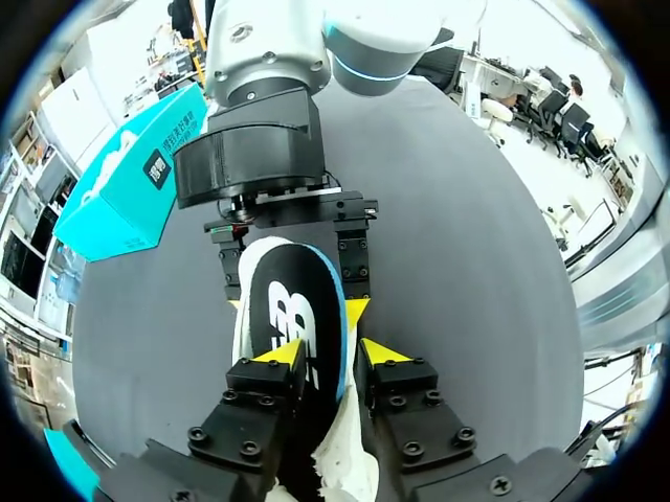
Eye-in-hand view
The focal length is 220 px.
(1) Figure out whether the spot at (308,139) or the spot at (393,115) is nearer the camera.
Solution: Of the two, the spot at (393,115) and the spot at (308,139), the one nearest the camera is the spot at (308,139).
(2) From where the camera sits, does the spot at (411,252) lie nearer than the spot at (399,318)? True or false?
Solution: False
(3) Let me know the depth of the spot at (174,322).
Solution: From the lens, the spot at (174,322) is about 21.4 centimeters away.
